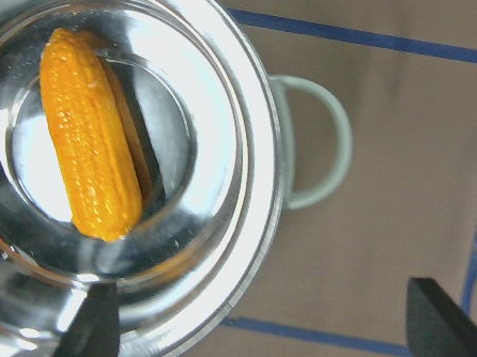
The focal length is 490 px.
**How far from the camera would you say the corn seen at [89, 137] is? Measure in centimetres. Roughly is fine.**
roughly 30 cm

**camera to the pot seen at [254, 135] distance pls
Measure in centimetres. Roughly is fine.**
roughly 25 cm

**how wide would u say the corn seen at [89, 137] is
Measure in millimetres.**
roughly 44 mm

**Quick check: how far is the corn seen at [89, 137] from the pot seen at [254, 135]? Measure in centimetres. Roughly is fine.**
roughly 11 cm

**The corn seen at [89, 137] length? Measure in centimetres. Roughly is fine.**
roughly 13 cm

